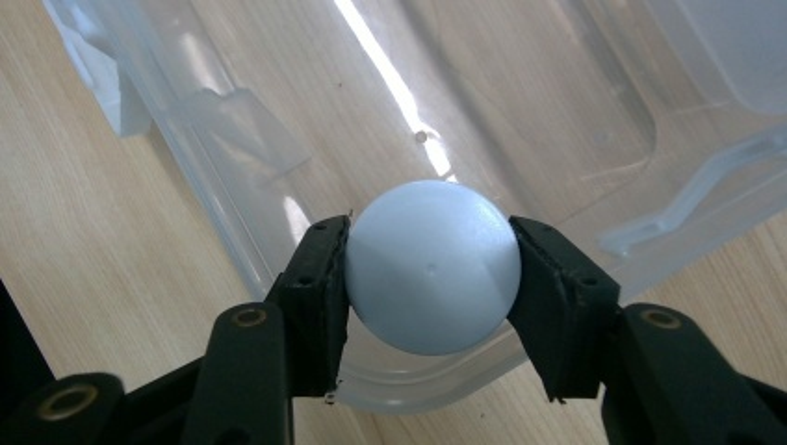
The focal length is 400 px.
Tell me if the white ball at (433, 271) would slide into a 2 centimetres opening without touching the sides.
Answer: Nope
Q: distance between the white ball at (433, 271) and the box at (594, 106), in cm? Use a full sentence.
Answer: Measured in 3D, the distance from the white ball at (433, 271) to the box at (594, 106) is 16.4 centimetres.
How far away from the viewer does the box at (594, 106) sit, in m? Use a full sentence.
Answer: The depth of the box at (594, 106) is 0.201 metres.
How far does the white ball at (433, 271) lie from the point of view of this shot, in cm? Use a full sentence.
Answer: From the lens, the white ball at (433, 271) is about 8.6 centimetres away.
